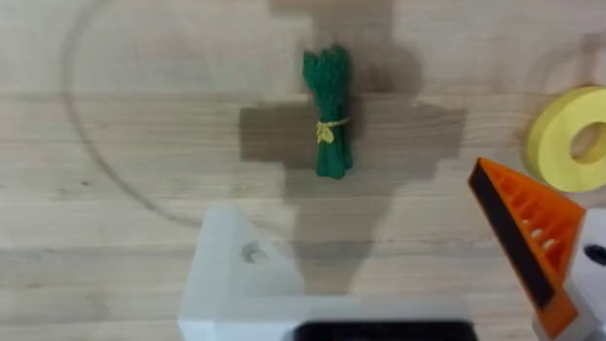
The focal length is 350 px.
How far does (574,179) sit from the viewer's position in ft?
0.99

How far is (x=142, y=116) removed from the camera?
0.28m

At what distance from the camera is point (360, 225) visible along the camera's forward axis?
1.035 feet

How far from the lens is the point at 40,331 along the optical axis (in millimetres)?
322

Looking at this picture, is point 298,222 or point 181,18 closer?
point 181,18

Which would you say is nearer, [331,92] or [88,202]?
[331,92]

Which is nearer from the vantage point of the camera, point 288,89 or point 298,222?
point 288,89

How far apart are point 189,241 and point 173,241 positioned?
0.01m

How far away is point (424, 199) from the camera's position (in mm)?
314

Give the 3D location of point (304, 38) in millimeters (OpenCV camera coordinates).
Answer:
(1, -101, 274)

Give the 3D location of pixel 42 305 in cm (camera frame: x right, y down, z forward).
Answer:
(-23.3, 12.1, 31.4)

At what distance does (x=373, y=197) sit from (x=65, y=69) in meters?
0.26

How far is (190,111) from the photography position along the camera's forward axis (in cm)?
28.1

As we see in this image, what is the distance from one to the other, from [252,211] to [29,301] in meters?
0.22

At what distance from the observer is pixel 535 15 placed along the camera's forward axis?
282mm

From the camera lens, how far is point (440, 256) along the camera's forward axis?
33.0 centimetres

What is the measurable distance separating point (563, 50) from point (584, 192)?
4.99 inches

